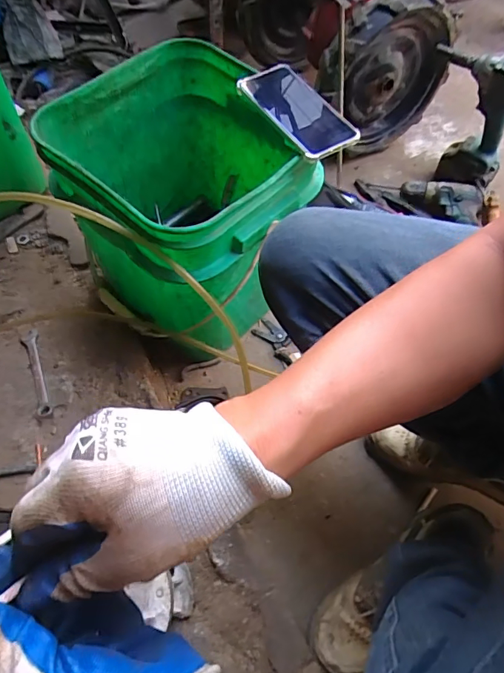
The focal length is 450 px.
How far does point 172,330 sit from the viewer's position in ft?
2.336

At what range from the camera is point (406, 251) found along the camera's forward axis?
0.439 metres

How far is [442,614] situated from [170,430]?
31.7 centimetres

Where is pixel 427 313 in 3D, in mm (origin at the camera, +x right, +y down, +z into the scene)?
(108, -13, 281)

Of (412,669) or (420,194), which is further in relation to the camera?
(420,194)

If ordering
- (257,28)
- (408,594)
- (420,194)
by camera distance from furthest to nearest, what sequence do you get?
(257,28) > (420,194) > (408,594)

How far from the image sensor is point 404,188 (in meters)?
0.972

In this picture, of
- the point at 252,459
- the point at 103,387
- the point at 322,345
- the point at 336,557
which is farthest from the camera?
the point at 103,387

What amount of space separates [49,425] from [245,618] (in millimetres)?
401

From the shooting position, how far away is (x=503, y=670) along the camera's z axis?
275mm

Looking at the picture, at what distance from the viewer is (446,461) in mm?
556

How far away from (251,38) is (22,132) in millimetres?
626

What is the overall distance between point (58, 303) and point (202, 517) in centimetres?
66.9

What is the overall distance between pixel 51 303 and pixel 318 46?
2.665 feet

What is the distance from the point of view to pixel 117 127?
2.341 ft

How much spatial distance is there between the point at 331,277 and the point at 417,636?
0.316 m

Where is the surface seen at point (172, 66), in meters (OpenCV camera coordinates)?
(-0.119, -0.399, 0.708)

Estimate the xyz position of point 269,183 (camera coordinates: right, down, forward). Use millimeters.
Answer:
(21, -177, 547)

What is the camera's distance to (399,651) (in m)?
0.336

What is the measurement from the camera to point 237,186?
0.816m

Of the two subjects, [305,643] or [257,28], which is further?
[257,28]

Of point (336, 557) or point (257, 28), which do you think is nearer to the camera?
point (336, 557)

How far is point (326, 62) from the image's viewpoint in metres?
0.875
